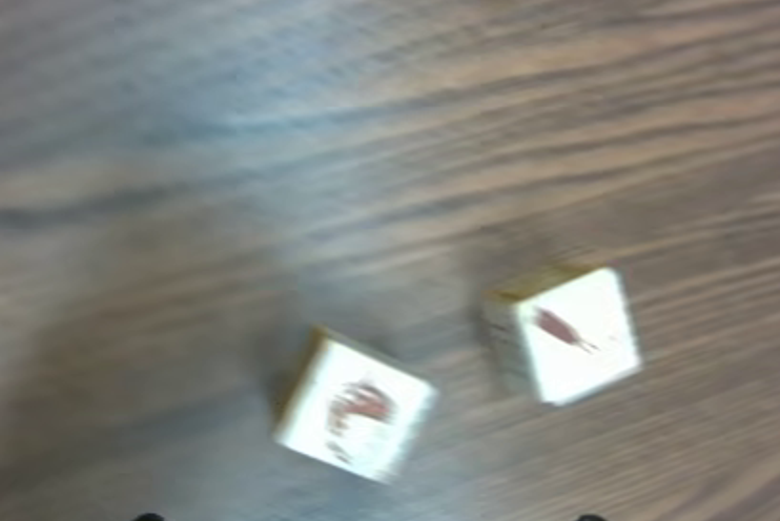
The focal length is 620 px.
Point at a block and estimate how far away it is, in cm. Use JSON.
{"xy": [355, 407], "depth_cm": 15.7}
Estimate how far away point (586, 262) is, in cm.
20.0
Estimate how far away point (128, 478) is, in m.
0.177
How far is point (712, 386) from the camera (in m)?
0.218
